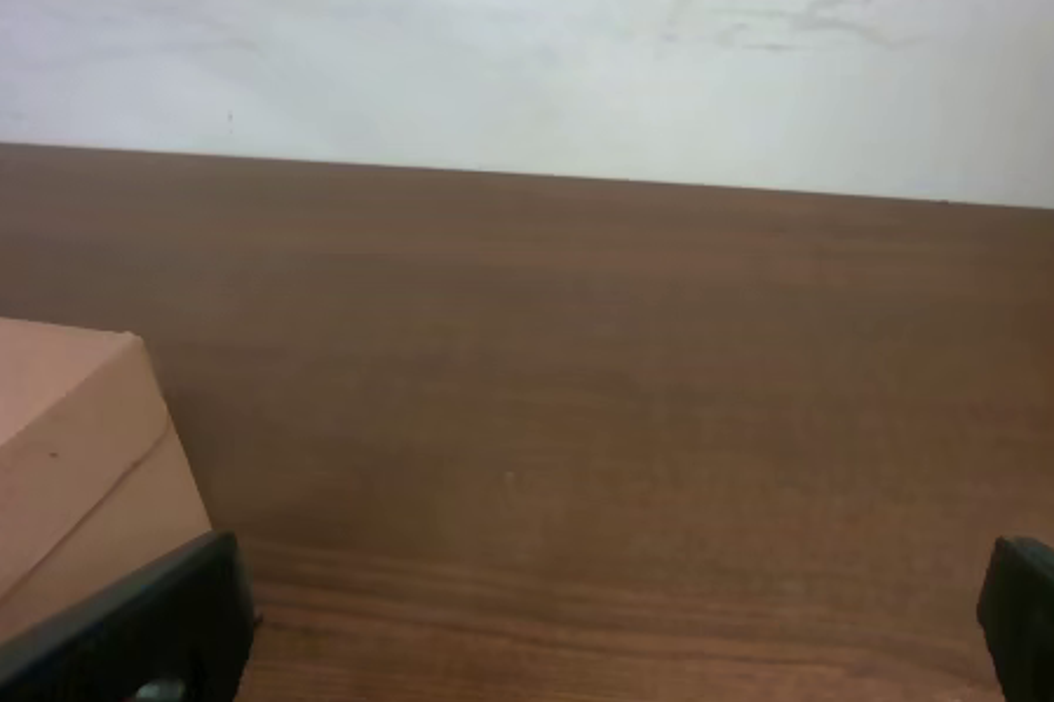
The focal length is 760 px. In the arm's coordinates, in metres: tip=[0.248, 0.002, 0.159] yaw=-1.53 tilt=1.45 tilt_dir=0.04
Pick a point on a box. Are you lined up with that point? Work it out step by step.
Box: at (36, 489)
Going straight down, the gripper lands: below the image
Error right in the image ≈ -0.163 m
Error up in the image ≈ 0.089 m
Image right, in the arm's axes = (cos(yaw), sin(yaw)) = (cos(-1.53), sin(-1.53)) = (0.041, -0.999)
Image up, in the arm's axes = (-sin(yaw), cos(yaw)) = (0.999, 0.041)
Move = error right * image right + error up * image up = -0.163 * (0.041, -0.999) + 0.089 * (0.999, 0.041) = (0.082, 0.166) m
Goal = tip + move = (0.248, 0.002) + (0.082, 0.166) = (0.330, 0.168) m
Length of the move = sqrt(0.082^2 + 0.166^2) = 0.185 m
Lined up (within 0.02 m)? 0.185 >= 0.02, so no
